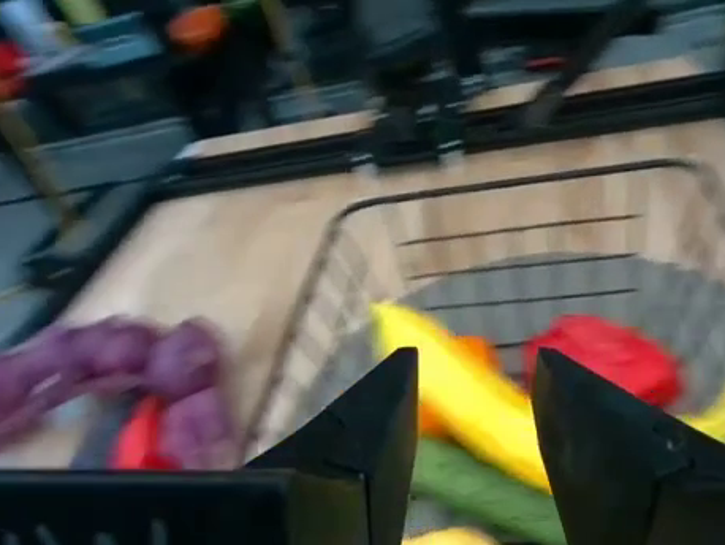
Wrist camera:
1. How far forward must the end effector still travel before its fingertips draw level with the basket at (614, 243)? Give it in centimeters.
Approx. 36.0 centimeters
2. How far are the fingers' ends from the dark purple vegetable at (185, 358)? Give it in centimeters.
Approx. 34.0 centimeters
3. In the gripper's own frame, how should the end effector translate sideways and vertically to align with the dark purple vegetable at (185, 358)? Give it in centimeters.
19.4 centimeters to the left; 12.8 centimeters down
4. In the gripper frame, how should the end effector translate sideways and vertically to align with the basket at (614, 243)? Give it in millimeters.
161 millimeters to the right; 67 millimeters down
